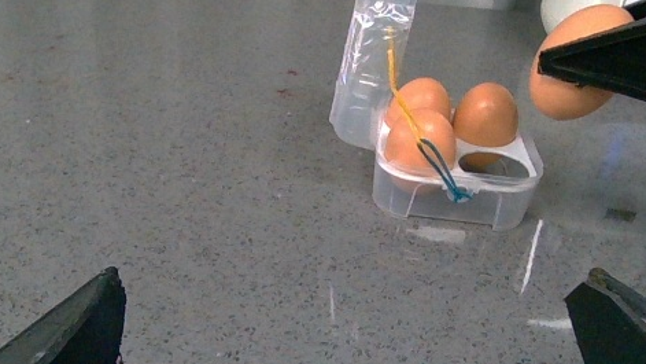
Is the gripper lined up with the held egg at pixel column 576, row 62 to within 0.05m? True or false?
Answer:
False
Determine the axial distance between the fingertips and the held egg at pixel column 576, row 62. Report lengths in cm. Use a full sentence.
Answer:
The gripper's remaining advance to be level with the held egg at pixel column 576, row 62 is 14.8cm.
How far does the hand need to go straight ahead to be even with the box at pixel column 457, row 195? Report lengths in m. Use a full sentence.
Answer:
For the fingertips to be even with the box at pixel column 457, row 195, the arm must advance 0.184m.
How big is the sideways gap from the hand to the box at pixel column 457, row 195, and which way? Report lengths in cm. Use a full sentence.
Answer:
Lining my fingers up with the box at pixel column 457, row 195 takes a sideways move of 8.2cm to the right.
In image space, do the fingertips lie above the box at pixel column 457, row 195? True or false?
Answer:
False.
